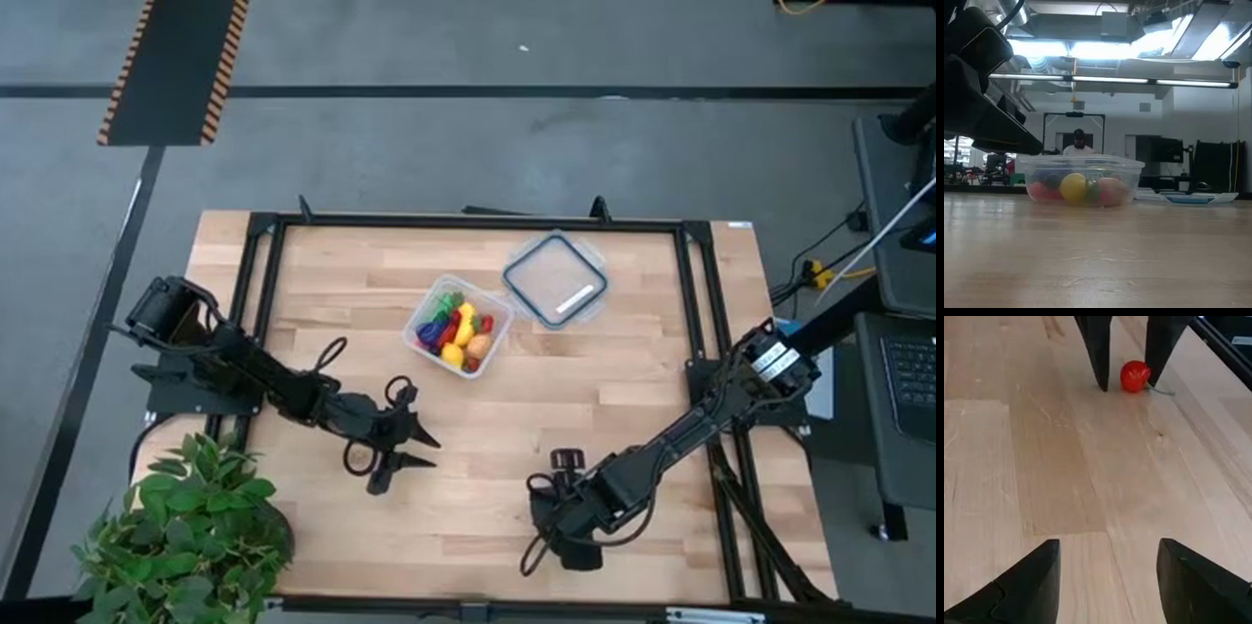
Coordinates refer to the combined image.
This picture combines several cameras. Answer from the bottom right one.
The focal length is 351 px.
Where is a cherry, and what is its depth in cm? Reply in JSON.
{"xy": [1133, 375], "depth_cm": 29.3}
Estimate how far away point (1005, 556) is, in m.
0.175
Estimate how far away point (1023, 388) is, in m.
0.284
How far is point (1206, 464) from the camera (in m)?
0.249
